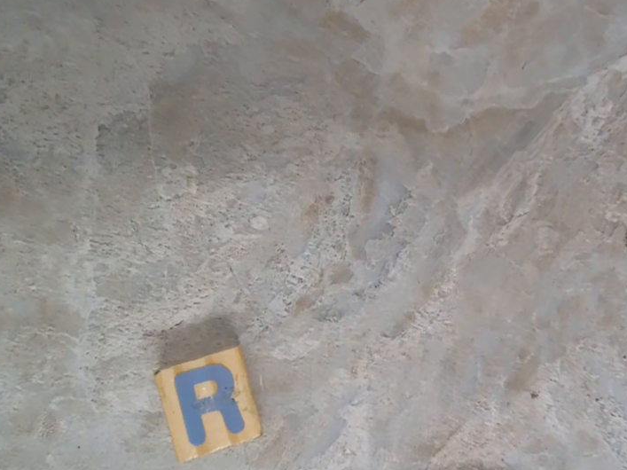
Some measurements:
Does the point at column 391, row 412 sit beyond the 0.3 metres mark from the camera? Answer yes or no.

no

